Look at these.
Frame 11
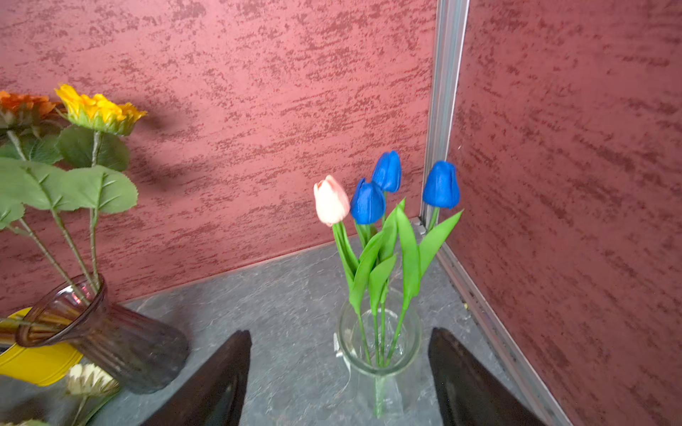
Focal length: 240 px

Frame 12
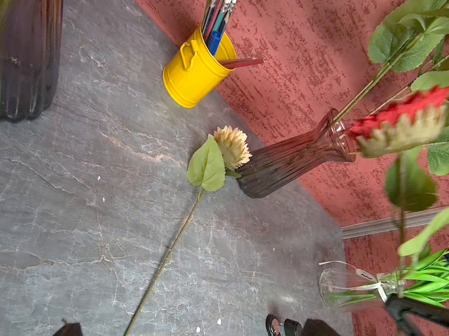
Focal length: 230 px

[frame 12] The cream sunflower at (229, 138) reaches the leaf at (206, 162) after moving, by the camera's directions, 4.6 cm left, 4.9 cm down and 2.6 cm back.
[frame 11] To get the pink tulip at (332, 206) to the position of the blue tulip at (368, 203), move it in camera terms 3.6 cm right, 0.3 cm up and 0.9 cm forward.
